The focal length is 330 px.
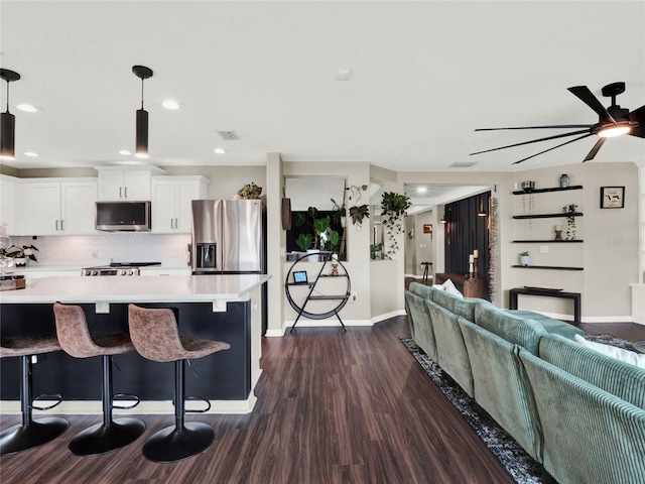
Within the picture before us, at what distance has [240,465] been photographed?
77.0 inches

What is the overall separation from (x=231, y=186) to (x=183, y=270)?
1.58 m

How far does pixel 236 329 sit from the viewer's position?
2.59 metres

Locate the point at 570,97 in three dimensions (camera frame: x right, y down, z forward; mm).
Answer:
(2231, -1299, 2949)

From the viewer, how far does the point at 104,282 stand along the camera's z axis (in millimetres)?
2768

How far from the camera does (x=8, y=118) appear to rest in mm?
2381

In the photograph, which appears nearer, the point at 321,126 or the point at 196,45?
the point at 196,45

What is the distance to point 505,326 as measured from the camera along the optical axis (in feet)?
6.69

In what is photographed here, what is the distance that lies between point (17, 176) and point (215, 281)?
5297 millimetres

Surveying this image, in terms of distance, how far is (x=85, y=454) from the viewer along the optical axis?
2.05 meters

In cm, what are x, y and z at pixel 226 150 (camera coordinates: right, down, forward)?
(-136, -129, 465)

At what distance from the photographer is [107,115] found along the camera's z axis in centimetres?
333

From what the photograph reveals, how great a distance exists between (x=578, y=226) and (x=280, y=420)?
223 inches

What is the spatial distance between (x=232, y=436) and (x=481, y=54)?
315 centimetres

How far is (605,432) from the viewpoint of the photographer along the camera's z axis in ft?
4.05

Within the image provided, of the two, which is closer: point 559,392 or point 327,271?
point 559,392

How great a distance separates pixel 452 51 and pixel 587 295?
513 cm

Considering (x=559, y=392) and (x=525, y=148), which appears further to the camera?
(x=525, y=148)

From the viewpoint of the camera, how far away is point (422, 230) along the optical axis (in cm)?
1227

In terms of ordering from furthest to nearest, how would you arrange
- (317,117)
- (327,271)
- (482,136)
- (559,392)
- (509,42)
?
(327,271) → (482,136) → (317,117) → (509,42) → (559,392)

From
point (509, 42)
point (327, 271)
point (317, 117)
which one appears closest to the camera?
point (509, 42)

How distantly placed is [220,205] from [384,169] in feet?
9.38

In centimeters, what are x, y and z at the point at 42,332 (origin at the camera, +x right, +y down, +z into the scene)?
(-217, 70, 254)
